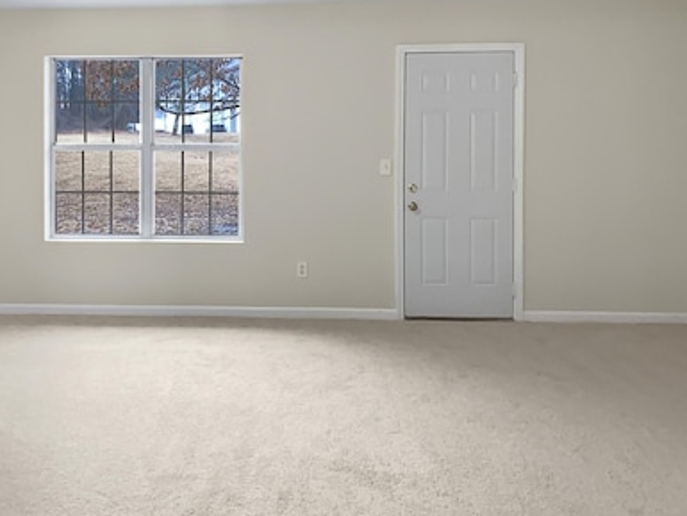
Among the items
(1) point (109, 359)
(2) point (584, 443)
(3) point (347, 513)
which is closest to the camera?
(3) point (347, 513)

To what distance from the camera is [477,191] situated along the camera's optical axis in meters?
4.58

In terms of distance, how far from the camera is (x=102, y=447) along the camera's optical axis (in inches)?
95.4

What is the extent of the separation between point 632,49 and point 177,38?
11.1 feet

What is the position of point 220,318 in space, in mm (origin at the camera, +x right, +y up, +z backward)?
(-960, -463, -4507)

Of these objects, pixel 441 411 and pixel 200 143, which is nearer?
pixel 441 411

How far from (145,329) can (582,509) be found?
300 centimetres

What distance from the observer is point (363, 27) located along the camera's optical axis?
14.3 ft

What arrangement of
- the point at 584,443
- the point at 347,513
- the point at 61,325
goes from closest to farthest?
the point at 347,513 → the point at 584,443 → the point at 61,325

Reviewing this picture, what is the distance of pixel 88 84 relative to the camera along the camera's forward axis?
4476 mm

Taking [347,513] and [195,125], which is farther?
[195,125]

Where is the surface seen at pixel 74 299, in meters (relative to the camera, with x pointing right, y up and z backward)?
(-2.15, -0.33, -4.50)

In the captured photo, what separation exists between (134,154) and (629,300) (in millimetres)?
3960

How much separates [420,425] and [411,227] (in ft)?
6.65

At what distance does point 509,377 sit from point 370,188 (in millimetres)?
1725

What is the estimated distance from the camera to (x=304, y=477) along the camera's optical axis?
2299mm

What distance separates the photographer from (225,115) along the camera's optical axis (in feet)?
14.9

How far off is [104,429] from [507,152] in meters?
3.40

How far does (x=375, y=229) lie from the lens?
15.0 ft

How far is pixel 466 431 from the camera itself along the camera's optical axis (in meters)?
2.79

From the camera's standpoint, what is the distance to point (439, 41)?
14.5ft

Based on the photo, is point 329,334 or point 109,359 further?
point 329,334

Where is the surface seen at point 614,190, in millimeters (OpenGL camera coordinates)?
(1968, 516, -4595)
